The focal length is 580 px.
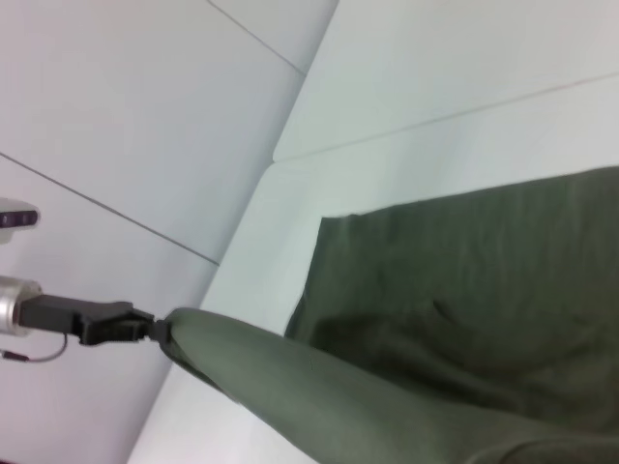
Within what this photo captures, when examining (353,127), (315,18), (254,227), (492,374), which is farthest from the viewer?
(315,18)

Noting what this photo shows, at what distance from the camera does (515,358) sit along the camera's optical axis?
0.431 m

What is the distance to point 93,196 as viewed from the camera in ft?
2.988

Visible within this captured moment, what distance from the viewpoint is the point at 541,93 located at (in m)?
0.547

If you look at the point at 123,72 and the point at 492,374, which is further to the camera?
the point at 123,72

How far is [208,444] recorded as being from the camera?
0.743 meters

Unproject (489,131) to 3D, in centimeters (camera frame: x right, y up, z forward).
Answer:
(17.1, 10.1, 57.9)

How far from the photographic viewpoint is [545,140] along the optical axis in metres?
0.515

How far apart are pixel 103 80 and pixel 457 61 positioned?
542 mm

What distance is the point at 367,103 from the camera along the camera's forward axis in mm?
828

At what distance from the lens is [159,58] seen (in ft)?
3.120

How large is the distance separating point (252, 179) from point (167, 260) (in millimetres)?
207

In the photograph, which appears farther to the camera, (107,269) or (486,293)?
(107,269)

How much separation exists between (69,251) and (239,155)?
320 millimetres

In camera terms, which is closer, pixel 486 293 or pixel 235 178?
pixel 486 293

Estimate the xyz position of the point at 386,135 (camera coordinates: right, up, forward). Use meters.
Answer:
(0.089, 0.124, 0.737)

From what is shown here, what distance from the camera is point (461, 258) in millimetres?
526

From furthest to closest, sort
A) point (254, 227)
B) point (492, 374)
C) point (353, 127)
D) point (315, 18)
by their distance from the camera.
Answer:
point (315, 18), point (254, 227), point (353, 127), point (492, 374)

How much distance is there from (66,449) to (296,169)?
0.559 metres

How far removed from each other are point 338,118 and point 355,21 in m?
0.227

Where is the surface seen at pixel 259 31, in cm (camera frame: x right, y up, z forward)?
(-9.8, 35.7, 103.7)

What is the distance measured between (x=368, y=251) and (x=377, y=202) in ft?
0.228

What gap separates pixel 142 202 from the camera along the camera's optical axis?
0.949 metres
